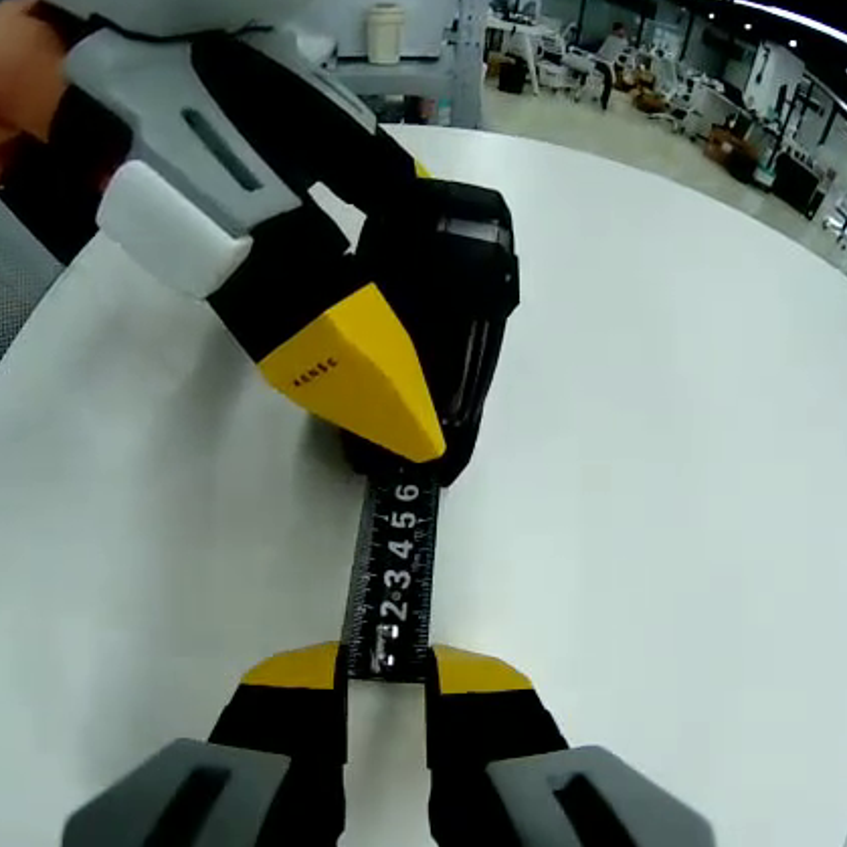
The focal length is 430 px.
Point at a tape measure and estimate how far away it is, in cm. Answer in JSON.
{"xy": [389, 607], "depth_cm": 11.8}
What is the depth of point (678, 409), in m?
0.176
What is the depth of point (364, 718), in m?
0.115
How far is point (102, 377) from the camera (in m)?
0.180
